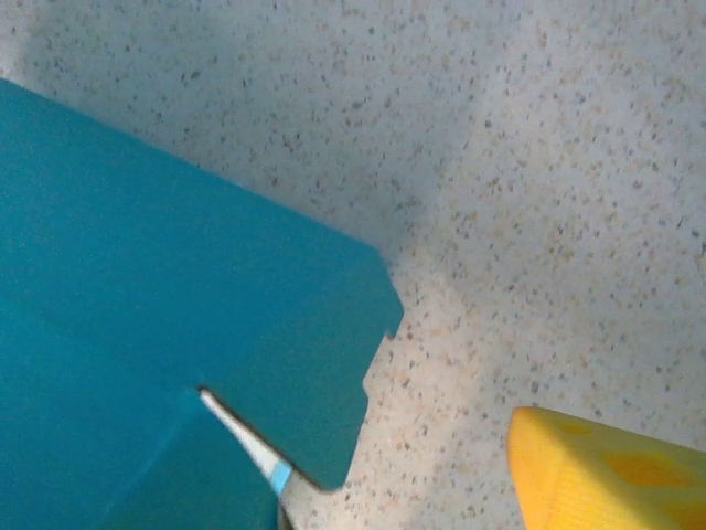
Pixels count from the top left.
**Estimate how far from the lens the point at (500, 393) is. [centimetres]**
The depth is 19.0 cm.

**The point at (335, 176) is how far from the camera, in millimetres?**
Roughly 207 mm.

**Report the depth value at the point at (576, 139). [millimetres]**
Somewhere near 198 mm.

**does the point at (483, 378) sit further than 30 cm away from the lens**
No.

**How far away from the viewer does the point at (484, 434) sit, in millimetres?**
189 mm.

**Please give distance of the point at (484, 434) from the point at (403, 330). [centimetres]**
I'd say 5.7 cm.

